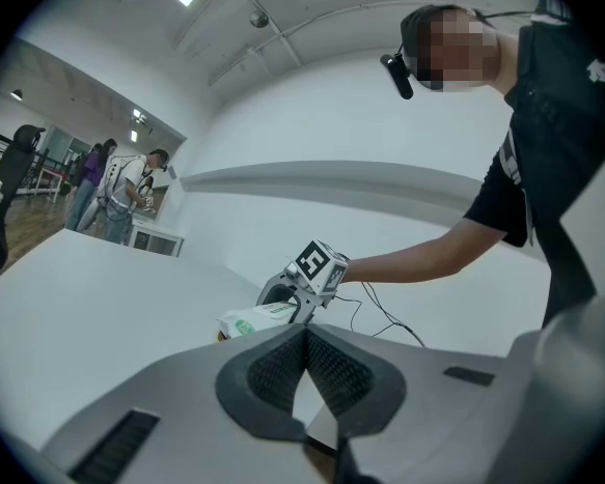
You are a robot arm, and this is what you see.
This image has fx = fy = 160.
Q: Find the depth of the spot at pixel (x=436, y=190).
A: 57.5cm, roughly.
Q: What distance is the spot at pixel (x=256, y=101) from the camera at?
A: Close to 143.3cm.
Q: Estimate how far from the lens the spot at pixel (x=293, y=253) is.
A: 86.7cm.
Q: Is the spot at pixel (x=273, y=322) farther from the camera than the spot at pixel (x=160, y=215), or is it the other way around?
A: The spot at pixel (x=160, y=215) is deeper.
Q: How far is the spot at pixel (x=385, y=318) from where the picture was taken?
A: About 58.1cm from the camera.
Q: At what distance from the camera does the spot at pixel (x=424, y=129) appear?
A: I'd say 52.2cm.
